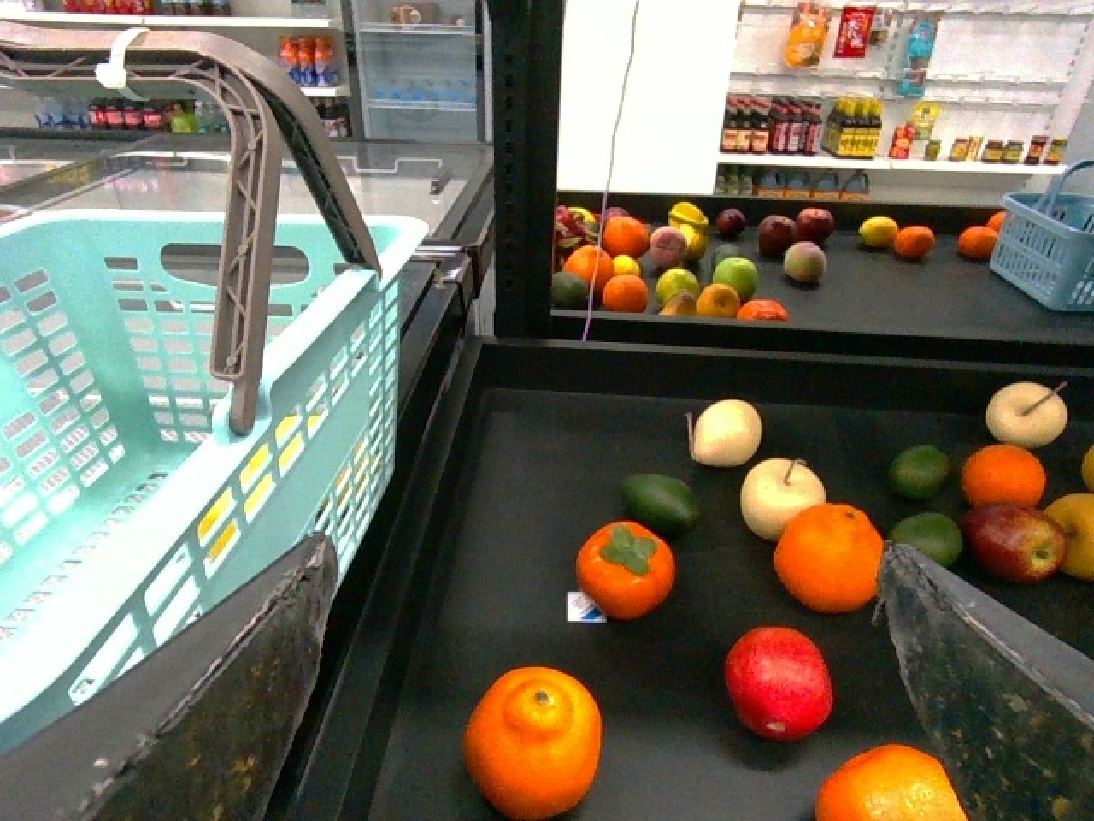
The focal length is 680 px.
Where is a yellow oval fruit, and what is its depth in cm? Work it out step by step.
Pixel: (1077, 536)
Opposite edges: (1069, 495), (1069, 575)
Span in the image = 575 - 495 = 80 px
True span ≈ 7.9 cm
Depth = focal length · true span / span in the image = 680 · 7.9 / 80 = 67.2 cm
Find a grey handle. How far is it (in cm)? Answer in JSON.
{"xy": [250, 257], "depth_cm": 22.9}
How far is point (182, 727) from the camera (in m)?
0.07
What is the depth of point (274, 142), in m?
0.23
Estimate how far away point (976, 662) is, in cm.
7.9
